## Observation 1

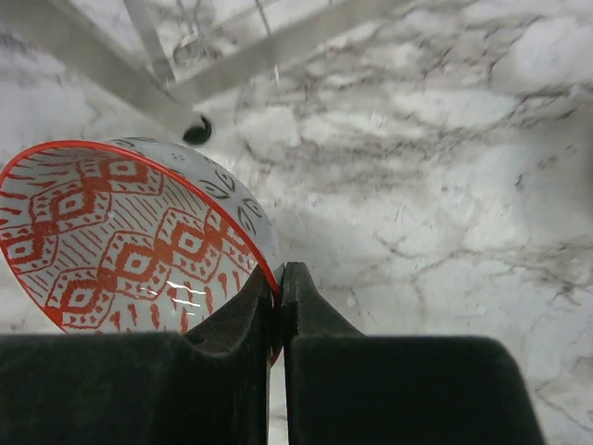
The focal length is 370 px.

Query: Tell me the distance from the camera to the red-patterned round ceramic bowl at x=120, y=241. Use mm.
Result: 168 millimetres
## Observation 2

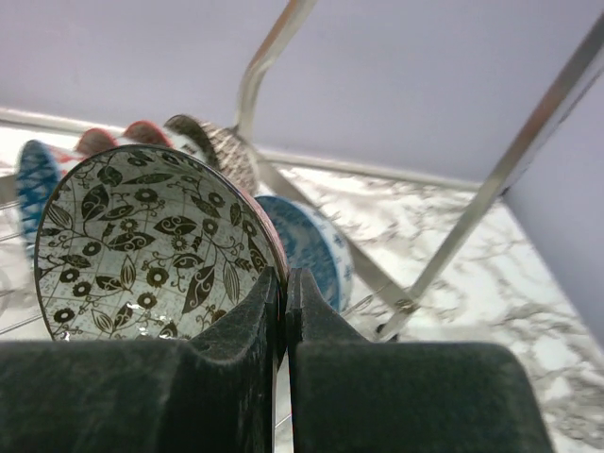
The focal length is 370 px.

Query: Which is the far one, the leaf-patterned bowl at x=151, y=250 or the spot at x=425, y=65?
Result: The spot at x=425, y=65
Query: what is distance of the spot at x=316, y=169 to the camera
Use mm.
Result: 540 millimetres
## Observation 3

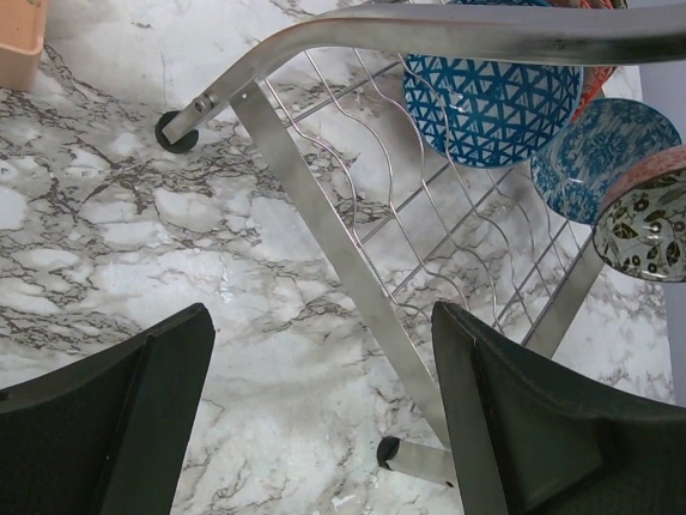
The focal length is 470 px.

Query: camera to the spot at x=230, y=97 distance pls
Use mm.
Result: 209 millimetres
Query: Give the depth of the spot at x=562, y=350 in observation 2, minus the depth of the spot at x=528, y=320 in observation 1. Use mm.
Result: 178 millimetres
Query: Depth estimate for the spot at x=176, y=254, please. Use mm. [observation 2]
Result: 185 millimetres
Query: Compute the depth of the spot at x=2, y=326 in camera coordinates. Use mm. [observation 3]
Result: 214 millimetres
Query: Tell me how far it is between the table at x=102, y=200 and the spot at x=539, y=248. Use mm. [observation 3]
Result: 422 millimetres
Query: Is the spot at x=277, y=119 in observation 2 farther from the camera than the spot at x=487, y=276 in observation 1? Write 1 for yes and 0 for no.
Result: 1
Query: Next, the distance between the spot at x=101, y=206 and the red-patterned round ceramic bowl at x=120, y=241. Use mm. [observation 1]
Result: 19 millimetres
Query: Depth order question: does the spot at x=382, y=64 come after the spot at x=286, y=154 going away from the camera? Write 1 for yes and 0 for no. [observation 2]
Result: 0
